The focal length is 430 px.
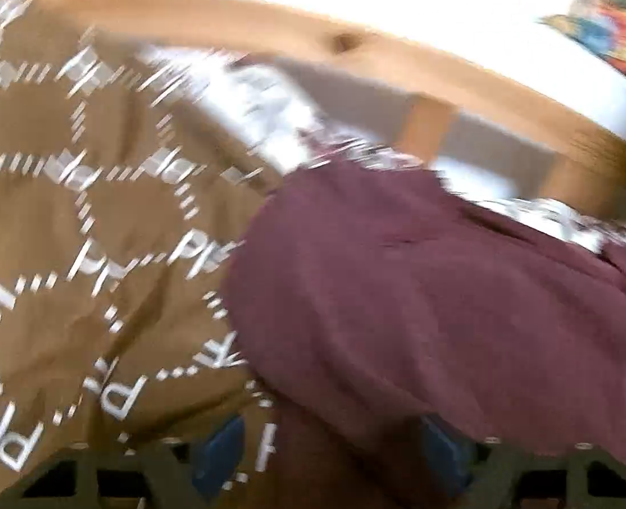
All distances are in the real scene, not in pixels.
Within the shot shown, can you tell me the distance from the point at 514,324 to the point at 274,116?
0.257 m

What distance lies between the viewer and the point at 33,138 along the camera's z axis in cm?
20.7

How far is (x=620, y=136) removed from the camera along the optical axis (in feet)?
1.490

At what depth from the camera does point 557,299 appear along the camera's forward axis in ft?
0.873

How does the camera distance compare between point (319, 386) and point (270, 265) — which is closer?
point (319, 386)

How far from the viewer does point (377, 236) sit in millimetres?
272

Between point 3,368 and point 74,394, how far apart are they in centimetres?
3.8

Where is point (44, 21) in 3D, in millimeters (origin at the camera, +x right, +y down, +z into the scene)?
(-196, -181, 230)

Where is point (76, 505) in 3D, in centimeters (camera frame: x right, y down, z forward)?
(-4.5, 4.4, 5.9)

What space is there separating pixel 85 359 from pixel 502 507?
6.98 inches

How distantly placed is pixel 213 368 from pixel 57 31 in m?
0.264

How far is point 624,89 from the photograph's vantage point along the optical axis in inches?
16.63

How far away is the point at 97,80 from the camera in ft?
0.818

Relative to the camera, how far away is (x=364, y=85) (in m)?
0.404

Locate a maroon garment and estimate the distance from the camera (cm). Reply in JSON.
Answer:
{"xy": [477, 322], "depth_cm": 24.4}

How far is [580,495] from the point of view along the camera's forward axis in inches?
2.31

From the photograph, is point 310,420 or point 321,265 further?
point 321,265

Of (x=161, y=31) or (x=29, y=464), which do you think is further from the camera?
(x=161, y=31)
